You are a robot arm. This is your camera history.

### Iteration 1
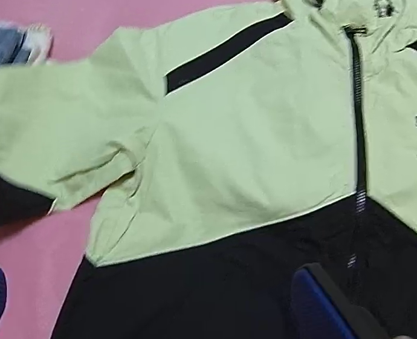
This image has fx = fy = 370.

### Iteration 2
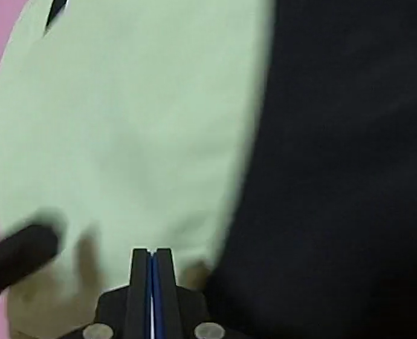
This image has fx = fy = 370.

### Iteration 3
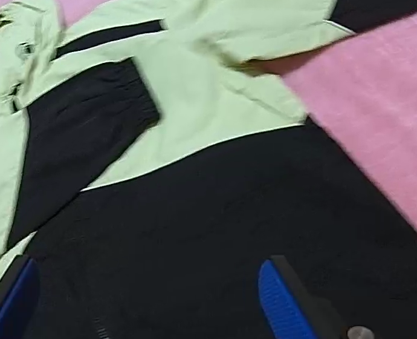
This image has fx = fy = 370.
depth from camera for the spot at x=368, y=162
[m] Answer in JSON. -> {"value_m": 0.324}
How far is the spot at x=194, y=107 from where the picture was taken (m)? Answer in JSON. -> {"value_m": 0.404}
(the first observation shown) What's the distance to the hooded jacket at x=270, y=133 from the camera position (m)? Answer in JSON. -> {"value_m": 0.421}
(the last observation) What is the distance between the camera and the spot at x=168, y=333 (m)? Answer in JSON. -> {"value_m": 0.319}
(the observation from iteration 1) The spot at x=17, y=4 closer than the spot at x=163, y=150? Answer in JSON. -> {"value": false}
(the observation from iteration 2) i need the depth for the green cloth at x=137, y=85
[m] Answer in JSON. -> {"value_m": 0.165}
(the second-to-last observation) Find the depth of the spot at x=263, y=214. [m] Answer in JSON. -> {"value_m": 0.123}
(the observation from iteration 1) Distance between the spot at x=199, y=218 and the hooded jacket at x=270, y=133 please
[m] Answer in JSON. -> {"value_m": 0.126}
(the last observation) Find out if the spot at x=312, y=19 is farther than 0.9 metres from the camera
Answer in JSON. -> {"value": false}
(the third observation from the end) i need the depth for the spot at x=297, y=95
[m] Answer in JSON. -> {"value_m": 0.437}
